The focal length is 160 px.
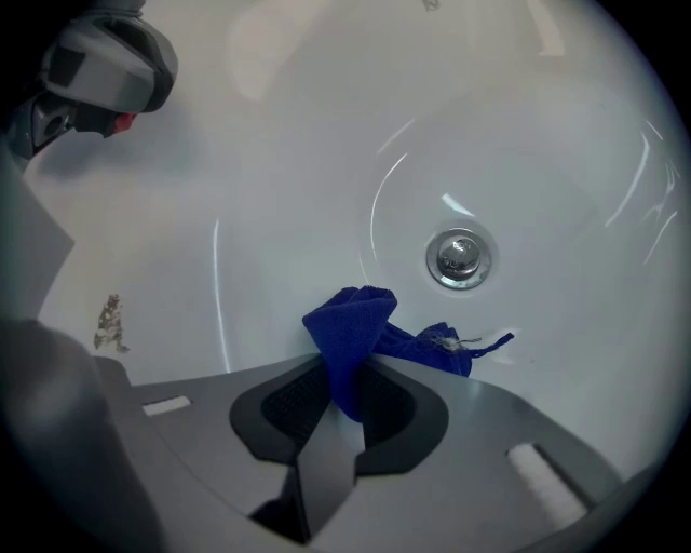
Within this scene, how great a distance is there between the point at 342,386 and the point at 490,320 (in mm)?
151

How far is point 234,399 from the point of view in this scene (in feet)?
0.14

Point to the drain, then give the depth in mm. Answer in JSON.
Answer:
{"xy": [460, 258], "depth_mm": 161}

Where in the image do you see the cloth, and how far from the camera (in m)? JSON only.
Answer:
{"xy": [352, 328], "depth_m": 0.098}

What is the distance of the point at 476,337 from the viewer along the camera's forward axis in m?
0.13

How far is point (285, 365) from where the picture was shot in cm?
8.0

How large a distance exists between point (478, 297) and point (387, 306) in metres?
0.11

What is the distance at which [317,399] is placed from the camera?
0.08 metres

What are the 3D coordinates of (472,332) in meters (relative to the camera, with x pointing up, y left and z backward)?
(-0.058, -0.125, -0.134)

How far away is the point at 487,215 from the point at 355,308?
0.19 meters

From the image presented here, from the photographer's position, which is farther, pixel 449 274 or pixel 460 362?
pixel 449 274

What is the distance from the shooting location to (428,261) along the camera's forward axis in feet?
0.58

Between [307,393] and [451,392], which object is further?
[307,393]

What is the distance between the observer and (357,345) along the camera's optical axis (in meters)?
0.10

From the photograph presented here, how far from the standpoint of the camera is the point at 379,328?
0.10 meters

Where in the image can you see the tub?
(269, 161)

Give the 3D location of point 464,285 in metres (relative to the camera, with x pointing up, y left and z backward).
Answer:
(-0.012, -0.127, -0.153)

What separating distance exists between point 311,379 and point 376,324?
51mm

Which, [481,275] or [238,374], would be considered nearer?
[238,374]

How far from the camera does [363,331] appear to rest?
9.8 centimetres
